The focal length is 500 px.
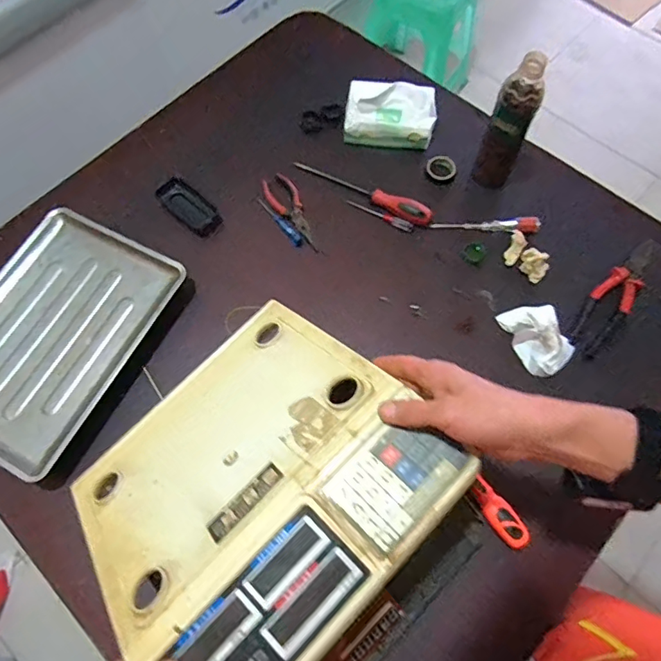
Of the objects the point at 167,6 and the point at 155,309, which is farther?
the point at 167,6

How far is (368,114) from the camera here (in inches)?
31.66

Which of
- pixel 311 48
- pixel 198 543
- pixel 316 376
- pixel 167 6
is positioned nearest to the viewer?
pixel 198 543

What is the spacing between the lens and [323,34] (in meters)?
0.912

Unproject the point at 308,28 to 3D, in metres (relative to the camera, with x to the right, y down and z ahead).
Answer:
(-0.040, -0.551, 0.906)

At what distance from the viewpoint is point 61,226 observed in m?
0.757

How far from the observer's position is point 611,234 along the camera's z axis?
0.775m

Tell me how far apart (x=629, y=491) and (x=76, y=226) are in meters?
0.774

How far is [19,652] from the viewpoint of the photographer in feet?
4.035

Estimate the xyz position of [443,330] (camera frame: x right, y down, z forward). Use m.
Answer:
(0.165, 0.000, 0.725)

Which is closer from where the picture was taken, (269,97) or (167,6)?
(269,97)

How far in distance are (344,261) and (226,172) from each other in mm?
253

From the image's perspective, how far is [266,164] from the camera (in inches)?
32.37

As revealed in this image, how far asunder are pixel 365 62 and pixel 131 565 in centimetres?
86.8

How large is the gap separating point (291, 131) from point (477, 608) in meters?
0.756

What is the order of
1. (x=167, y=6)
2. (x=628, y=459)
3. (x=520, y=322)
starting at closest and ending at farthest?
(x=628, y=459), (x=520, y=322), (x=167, y=6)

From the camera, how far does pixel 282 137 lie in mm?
843

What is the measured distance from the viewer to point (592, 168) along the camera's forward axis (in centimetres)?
184.6

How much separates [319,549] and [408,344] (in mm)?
381

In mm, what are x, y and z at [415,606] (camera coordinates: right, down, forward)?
(98, 319, 574)

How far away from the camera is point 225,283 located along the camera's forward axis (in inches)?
30.09

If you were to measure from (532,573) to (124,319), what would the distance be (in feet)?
2.097

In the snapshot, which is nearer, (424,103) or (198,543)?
(198,543)
